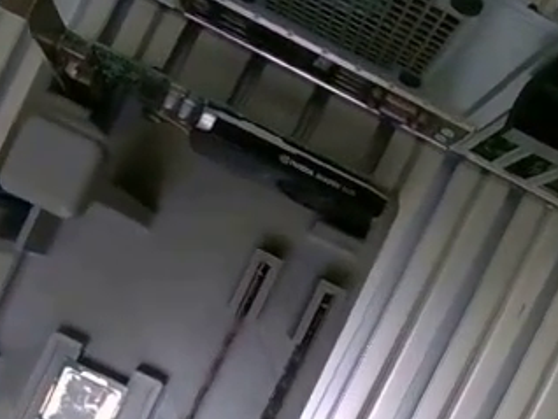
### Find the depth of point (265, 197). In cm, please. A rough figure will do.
around 37 centimetres

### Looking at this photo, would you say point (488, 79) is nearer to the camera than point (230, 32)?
yes

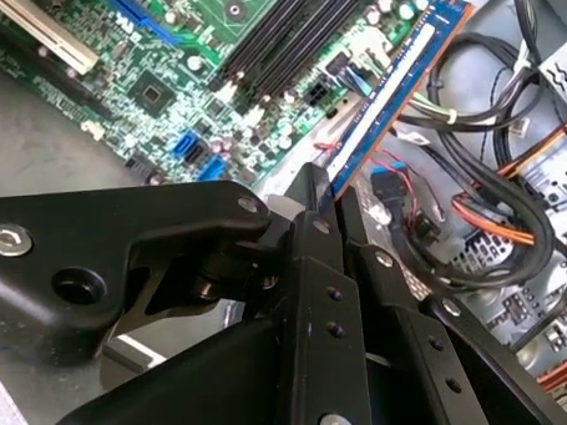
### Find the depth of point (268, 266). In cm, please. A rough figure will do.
around 11 centimetres

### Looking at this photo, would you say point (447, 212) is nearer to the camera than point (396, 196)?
no

